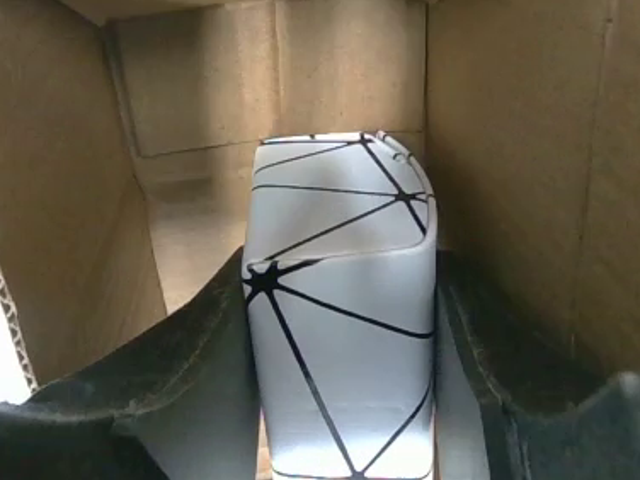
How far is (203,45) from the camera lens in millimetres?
149

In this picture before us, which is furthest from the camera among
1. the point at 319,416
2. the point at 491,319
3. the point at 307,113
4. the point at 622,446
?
the point at 307,113

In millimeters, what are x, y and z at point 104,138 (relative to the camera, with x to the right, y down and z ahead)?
(-48, -23, 152)

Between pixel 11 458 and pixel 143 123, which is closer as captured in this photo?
pixel 11 458

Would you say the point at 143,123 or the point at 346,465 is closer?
the point at 346,465

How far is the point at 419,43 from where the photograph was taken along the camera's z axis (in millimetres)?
152

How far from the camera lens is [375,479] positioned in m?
0.141

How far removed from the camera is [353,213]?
4.71 inches

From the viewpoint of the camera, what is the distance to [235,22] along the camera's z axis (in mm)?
146

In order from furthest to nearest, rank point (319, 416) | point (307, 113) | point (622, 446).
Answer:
point (307, 113)
point (319, 416)
point (622, 446)

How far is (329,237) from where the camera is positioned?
0.115 metres

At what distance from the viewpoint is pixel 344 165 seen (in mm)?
129

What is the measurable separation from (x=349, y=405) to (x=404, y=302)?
28 mm

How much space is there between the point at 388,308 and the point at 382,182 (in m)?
0.024

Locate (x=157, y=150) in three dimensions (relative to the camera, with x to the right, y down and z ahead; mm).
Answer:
(-39, -22, 165)

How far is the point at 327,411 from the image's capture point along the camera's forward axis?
0.128m

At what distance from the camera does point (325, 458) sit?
13.7 cm

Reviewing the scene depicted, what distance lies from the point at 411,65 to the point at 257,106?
0.123 ft

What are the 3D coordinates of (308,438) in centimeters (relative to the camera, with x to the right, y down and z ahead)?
(-0.2, 3.7, 13.2)

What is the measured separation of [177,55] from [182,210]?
0.041 m

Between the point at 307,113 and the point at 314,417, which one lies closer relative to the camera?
the point at 314,417

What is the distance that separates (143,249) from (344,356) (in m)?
0.074

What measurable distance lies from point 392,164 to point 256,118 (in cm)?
4.5
